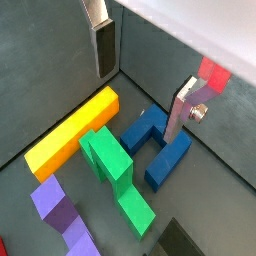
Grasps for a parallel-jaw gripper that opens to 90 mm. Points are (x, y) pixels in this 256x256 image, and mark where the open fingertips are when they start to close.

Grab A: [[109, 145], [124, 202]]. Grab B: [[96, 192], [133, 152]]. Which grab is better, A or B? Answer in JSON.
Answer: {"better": "B", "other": "finger_hits_object"}

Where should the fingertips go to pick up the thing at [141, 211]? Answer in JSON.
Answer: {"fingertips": [[82, 167], [140, 162]]}

